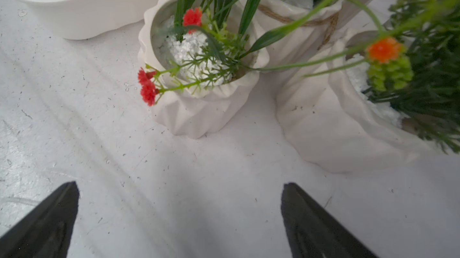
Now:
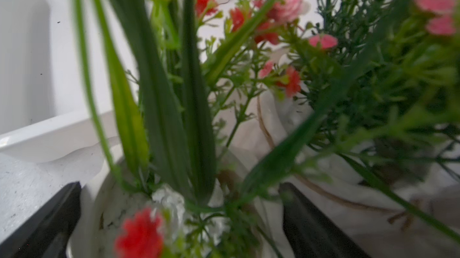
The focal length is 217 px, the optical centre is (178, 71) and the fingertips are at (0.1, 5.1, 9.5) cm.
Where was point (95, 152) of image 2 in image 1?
[117, 36]
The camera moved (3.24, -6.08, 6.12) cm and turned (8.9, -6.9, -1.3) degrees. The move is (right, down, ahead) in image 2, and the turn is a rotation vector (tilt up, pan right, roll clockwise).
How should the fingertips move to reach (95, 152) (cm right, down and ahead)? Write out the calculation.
Same point in image 1: (117, 36)
Lens distortion: small, but non-square pixels can throw off triangulation
Depth ≈ 17.9 cm
Right of the camera ≈ -6.8 cm
Down from the camera ≈ 6.2 cm
From the fingertips = (right, down, depth) - fingertips = (-6.8, 6.2, 17.9) - (0.1, 5.1, 9.5) = (-6.9, 1.1, 8.4) cm
Between the fingers? no
